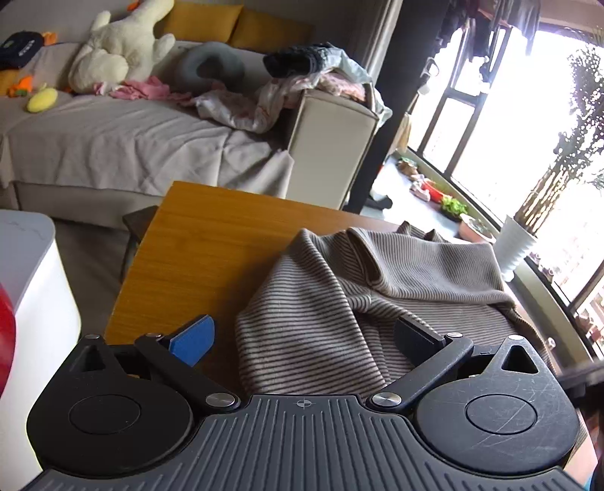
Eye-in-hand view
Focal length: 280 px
How far away from the viewer does the point at <486, 116> sit?
A. 88.8 inches
B. 186.5 inches
C. 270.4 inches
D. 128.7 inches

A

Is the point at <329, 36> more in the foreground than the point at <270, 141>?
A. Yes
B. No

B

Determine whether the point at <319, 62> is positioned at a distance of less than 43 inches from the camera.
A. Yes
B. No

A

What's the depth to the point at <251, 170>?
A. 31.4 inches
B. 65.6 inches
C. 15.0 inches

A

The point at <318, 116> vs the point at <214, 299>, which is nearer the lens?
A. the point at <318, 116>
B. the point at <214, 299>

B

